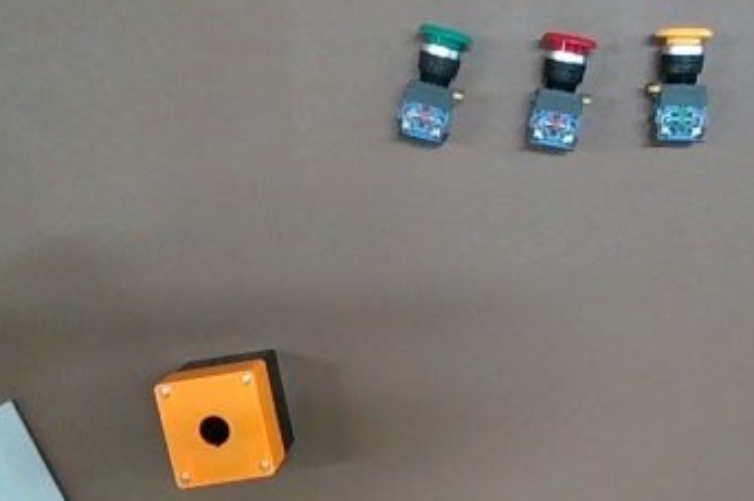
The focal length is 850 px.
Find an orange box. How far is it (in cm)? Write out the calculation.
Pixel: (225, 420)
Opposite edges: (212, 358), (237, 481)
Span in pixels = sqrt((237 - 212)^2 + (481 - 358)^2) = 126 px
True span ≈ 9.1 cm
Distance = focal length * true span / span in pixels = 850 * 9.1 / 126 = 61.4 cm
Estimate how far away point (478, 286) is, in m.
0.642
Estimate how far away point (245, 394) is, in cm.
59.5
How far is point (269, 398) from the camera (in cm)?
61.6
